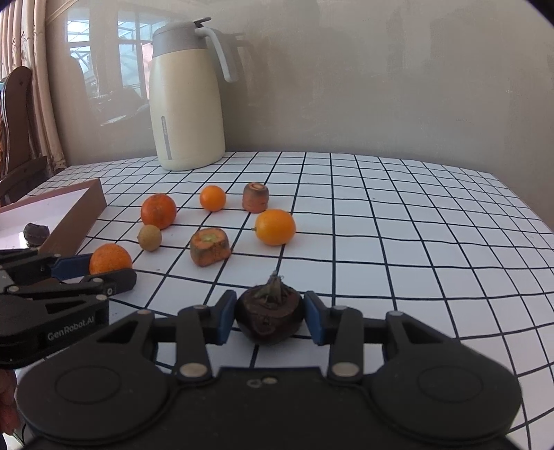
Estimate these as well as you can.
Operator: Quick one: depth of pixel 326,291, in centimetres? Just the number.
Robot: 19.1
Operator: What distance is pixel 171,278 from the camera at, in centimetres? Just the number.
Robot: 21.1
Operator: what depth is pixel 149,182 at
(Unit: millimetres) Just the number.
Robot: 405
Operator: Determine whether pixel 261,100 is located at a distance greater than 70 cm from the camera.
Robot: No
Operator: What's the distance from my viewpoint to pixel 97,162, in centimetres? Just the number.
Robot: 62.5
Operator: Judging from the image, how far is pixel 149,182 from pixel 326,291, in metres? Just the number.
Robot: 0.355
